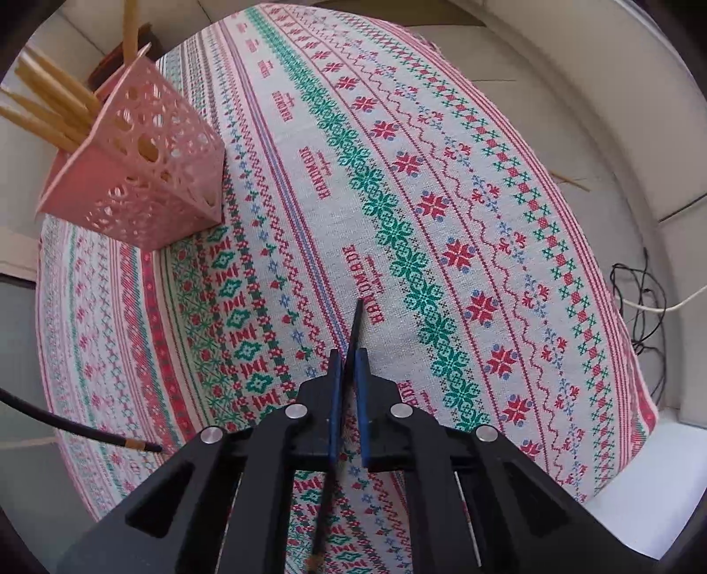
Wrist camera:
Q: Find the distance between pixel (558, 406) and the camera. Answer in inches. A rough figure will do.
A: 4 inches.
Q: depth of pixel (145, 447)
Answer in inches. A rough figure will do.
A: 5 inches.
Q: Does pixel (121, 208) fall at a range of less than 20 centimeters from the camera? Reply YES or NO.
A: YES.
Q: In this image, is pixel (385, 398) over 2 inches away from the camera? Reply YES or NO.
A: YES.
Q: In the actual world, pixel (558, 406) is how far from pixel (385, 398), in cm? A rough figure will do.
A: 11 centimeters.
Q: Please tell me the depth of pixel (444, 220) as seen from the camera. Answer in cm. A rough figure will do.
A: 13 centimeters.
